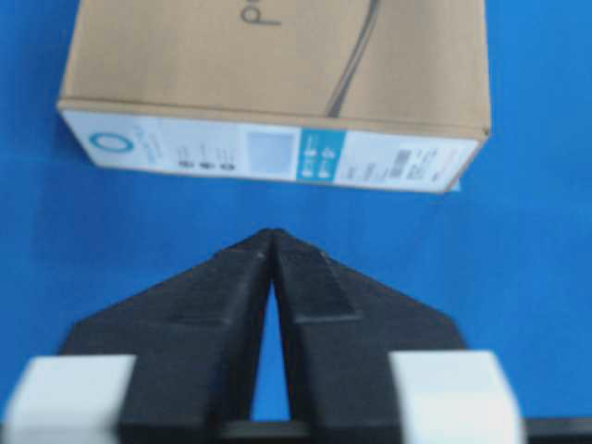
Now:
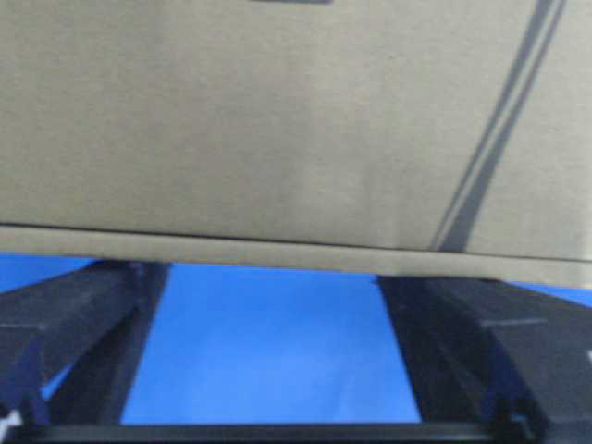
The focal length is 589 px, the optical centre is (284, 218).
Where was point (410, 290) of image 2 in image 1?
on the gripper
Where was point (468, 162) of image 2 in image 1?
out of view
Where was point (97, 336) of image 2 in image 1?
on the gripper
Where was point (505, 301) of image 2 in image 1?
on the gripper
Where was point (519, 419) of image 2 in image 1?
on the gripper
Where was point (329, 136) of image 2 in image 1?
out of view
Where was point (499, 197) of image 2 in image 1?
out of view
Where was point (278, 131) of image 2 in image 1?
out of view
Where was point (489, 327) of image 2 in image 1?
on the gripper
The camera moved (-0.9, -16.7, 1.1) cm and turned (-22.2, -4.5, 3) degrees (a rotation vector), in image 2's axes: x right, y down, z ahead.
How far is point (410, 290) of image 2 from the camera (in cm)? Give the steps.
Match in image 1: it moves with the camera, so can't triangulate
Depth by eye ≈ 13.3 cm
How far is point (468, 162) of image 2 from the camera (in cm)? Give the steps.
Match in image 1: out of view, so can't triangulate
Depth by eye ≈ 10.7 cm
